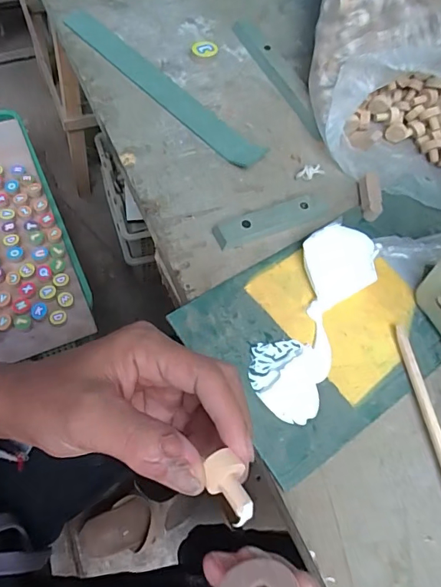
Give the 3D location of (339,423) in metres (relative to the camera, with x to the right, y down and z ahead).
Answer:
(0.081, 0.090, 0.331)

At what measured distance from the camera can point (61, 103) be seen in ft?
3.244

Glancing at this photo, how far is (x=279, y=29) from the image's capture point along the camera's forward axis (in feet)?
1.720

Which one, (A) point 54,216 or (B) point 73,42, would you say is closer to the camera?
(B) point 73,42

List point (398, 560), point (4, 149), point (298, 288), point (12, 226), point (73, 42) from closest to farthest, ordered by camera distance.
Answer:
1. point (398, 560)
2. point (298, 288)
3. point (73, 42)
4. point (12, 226)
5. point (4, 149)

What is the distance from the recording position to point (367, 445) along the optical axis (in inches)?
13.05

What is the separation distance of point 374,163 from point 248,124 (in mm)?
133

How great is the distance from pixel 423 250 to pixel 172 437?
0.298 metres

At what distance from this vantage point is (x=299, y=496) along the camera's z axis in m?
0.307

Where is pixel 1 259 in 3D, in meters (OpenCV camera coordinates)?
(-0.436, -0.070, 0.788)

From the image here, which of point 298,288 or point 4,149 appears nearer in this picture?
point 298,288

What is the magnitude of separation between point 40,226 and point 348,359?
2.302ft

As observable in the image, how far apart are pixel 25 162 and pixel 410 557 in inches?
38.30

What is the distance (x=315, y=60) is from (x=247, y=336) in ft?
0.995

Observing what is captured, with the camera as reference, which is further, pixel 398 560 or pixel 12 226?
pixel 12 226

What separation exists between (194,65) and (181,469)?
44.6 centimetres

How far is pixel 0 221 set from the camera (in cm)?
82.6

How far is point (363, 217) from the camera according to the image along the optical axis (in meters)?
0.419

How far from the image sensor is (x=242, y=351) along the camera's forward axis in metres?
0.339

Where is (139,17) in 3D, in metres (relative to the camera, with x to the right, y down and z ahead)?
(-0.102, -0.344, 0.491)

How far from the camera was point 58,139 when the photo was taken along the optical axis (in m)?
1.392

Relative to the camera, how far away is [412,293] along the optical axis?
392 millimetres

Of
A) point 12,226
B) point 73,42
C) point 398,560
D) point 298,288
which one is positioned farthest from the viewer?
point 12,226
